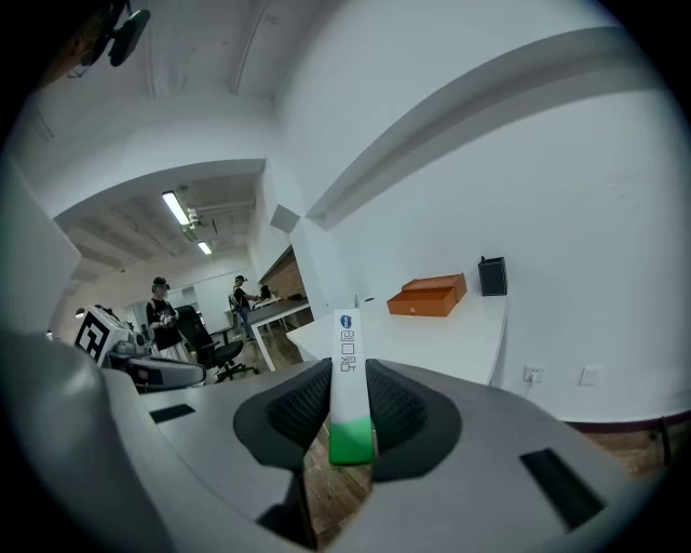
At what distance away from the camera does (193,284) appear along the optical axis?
15.255 ft

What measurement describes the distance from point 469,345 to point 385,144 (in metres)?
0.98

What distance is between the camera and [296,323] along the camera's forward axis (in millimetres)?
3793

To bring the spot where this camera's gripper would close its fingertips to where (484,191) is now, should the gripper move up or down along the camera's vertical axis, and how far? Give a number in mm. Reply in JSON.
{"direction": "up", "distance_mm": 428}

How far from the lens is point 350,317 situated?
12.1 cm

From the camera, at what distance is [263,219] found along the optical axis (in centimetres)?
299.3

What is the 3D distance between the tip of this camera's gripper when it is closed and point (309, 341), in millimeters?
667

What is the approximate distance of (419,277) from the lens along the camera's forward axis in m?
0.93

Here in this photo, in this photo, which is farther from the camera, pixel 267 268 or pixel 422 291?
pixel 267 268

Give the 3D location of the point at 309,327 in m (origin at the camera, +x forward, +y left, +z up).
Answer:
(0.898, 0.211, -0.295)

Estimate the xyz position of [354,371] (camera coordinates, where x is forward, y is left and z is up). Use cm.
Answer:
(9.7, -0.5, -6.1)

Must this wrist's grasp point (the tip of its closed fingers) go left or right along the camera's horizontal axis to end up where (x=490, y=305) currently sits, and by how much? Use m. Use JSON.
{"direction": "right", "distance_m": 0.540}

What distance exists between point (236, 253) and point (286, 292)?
11.168 ft

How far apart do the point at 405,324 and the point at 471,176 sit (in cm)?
72.7

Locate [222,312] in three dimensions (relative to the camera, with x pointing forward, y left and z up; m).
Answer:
(5.036, 4.478, -1.322)

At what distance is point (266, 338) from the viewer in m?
3.77

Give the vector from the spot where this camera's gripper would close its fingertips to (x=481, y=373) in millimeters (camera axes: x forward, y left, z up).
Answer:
(136, -277, -141)

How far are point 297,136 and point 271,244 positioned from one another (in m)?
2.08

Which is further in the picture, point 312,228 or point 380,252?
point 312,228

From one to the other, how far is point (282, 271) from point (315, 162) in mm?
2874

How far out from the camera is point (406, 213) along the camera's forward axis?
0.88m

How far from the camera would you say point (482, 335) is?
35.2cm

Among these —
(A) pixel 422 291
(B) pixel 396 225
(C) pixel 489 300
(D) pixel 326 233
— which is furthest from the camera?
(D) pixel 326 233

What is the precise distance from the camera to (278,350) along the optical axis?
2.85 m

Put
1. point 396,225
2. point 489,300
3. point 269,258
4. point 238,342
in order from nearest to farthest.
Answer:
point 489,300 < point 396,225 < point 238,342 < point 269,258

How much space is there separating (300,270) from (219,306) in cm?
529.5
